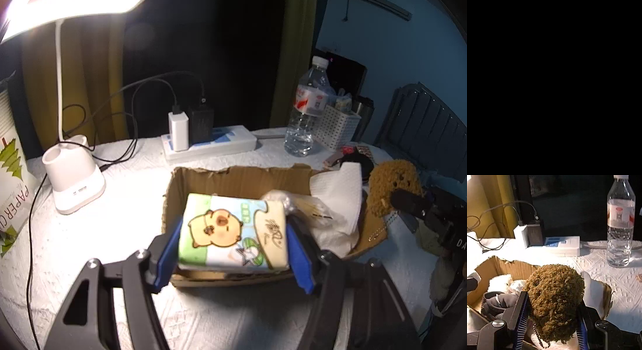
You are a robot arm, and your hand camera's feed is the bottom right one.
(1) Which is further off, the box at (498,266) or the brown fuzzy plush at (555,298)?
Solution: The box.
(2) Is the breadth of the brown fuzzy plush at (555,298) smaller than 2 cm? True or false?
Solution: False.
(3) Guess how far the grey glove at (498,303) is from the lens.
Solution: Approximately 23.2 cm.
